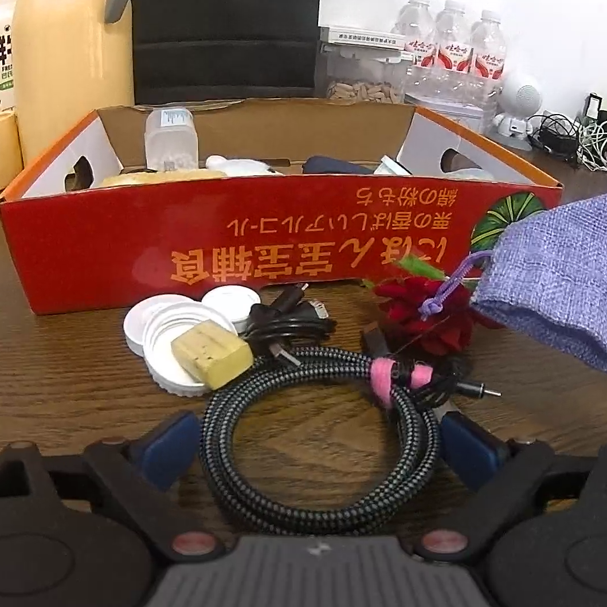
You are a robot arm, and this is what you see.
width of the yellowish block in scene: 25 millimetres.
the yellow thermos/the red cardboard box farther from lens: The yellow thermos.
